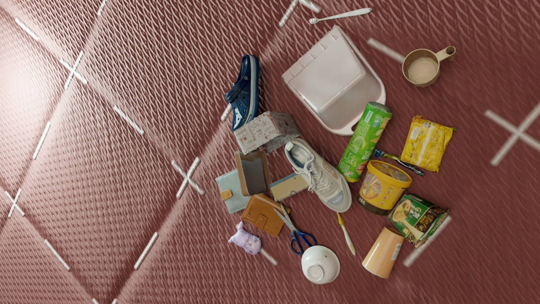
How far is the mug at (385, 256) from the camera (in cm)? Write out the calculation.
Edges: (393, 228), (373, 274)
Real size ≈ 13.7 cm
Size in the image = √((393 − 373)² + (274 − 228)²) = 50 px
Focal length ≈ 390 px
Depth = focal length × real size ÷ size in the image = 390 × 13.7 ÷ 50 = 106.9 cm
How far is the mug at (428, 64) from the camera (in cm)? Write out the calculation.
Edges: (404, 59), (454, 59)
Real size ≈ 12.5 cm
Size in the image = 454 − 404 = 50 px
Depth = focal length × real size ÷ size in the image = 390 × 12.5 ÷ 50 = 97.5 cm
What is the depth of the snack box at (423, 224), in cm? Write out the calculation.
Edges: (446, 208), (415, 248)
Real size ≈ 12.8 cm
Size in the image = √((446 − 415)² + (248 − 208)²) = 51 px
Depth = focal length × real size ÷ size in the image = 390 × 12.8 ÷ 51 = 97.9 cm
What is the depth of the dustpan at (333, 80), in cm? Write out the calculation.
Edges: (323, 36), (385, 104)
Real size ≈ 26.2 cm
Size in the image = √((385 − 323)² + (104 − 36)²) = 92 px
Depth = focal length × real size ÷ size in the image = 390 × 26.2 ÷ 92 = 111.1 cm
